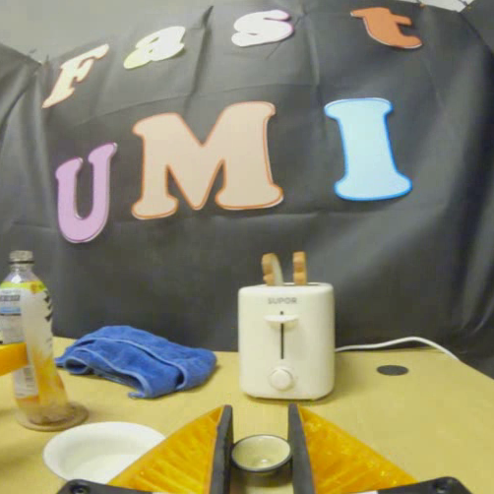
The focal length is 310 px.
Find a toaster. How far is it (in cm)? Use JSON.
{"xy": [286, 342], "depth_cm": 40.3}
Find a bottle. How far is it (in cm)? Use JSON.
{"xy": [31, 342], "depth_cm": 26.5}
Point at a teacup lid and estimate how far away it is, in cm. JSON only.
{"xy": [261, 456], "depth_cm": 11.7}
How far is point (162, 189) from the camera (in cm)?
73.8
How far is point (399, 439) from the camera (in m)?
0.27
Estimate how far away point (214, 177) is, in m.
0.71
